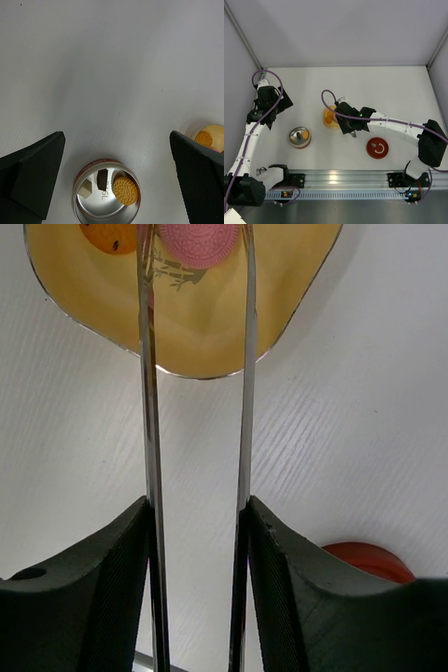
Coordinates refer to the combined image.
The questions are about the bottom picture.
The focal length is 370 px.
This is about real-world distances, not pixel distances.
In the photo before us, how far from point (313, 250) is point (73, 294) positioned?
12.7 cm

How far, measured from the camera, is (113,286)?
0.203 metres

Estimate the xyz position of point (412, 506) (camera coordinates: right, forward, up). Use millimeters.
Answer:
(135, 265, -42)

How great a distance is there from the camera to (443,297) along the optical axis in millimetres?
227

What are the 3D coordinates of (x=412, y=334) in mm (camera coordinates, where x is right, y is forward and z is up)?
(117, 232, 71)

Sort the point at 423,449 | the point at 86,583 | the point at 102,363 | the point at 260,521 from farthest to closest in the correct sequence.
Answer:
the point at 423,449
the point at 102,363
the point at 260,521
the point at 86,583

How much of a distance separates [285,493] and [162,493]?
3.35 inches

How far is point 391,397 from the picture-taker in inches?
9.54

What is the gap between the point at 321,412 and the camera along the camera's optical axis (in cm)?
24.3

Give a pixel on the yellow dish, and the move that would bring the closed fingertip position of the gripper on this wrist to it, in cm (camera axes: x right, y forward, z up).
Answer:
(187,326), offset (-1.1, 6.9, 9.3)

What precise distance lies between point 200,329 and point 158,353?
3.5 cm

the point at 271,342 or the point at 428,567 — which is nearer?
the point at 271,342

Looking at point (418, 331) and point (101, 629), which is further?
point (418, 331)

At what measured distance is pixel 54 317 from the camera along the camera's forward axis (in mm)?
217

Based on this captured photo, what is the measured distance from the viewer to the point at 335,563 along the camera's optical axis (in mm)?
84

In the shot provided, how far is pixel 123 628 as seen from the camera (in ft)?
0.281

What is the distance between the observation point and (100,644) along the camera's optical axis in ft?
0.219

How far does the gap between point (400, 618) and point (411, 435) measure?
0.787 ft
